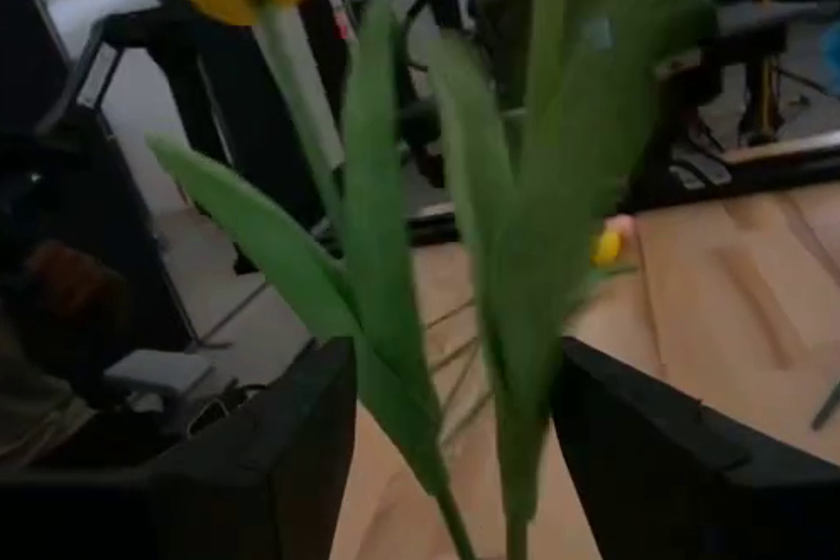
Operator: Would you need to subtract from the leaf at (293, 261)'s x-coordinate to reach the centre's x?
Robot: No
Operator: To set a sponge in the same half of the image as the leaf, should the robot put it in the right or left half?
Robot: Left
